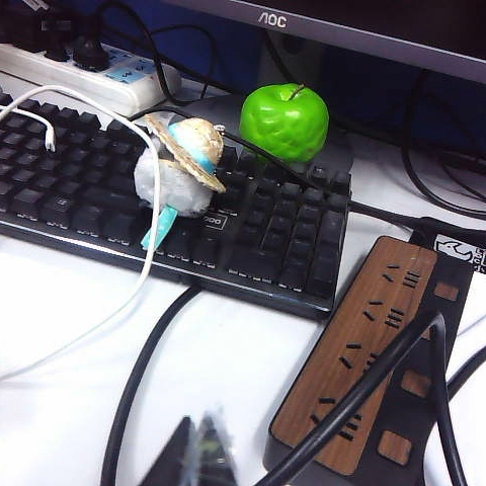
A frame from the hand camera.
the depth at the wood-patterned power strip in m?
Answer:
Roughly 0.318 m
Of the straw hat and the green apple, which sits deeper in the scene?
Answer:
The green apple
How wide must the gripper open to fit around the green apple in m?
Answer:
Roughly 0.077 m
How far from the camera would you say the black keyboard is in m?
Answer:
Roughly 0.321 m
